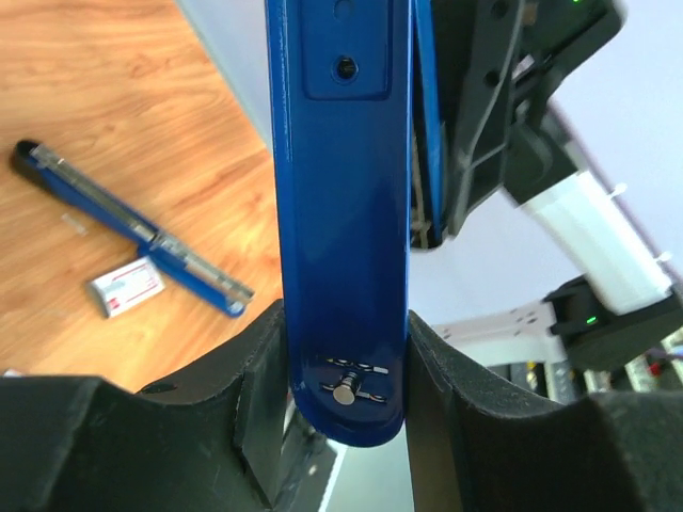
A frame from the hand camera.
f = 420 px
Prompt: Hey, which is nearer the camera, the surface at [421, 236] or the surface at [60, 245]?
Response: I'd say the surface at [421, 236].

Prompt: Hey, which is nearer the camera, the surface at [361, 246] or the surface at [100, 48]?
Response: I'd say the surface at [361, 246].

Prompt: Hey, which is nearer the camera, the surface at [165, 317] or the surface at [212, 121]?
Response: I'd say the surface at [165, 317].

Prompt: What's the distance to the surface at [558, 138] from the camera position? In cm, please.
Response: It's about 31.3 cm away.

